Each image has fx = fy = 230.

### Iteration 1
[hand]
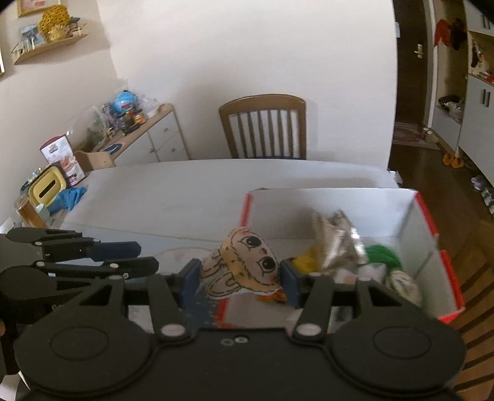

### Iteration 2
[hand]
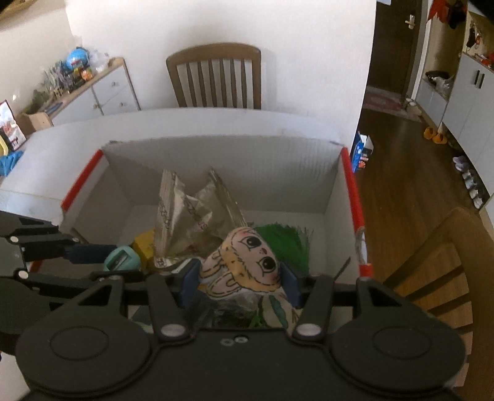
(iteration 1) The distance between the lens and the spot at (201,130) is 53.6 inches.
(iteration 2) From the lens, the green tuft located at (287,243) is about 9.3 inches away.
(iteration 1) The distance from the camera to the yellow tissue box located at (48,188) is 26.9 inches.
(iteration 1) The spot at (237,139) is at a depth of 50.7 inches.
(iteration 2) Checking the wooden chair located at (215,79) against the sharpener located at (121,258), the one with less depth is the sharpener.
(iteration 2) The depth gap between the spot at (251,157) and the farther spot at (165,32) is 24.4 inches.
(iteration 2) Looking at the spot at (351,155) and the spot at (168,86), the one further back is the spot at (351,155).
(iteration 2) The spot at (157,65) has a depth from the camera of 39.8 inches.
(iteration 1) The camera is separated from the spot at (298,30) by 33.3 inches.
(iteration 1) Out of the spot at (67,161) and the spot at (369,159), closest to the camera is the spot at (67,161).
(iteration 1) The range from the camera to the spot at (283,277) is 4.9 inches.
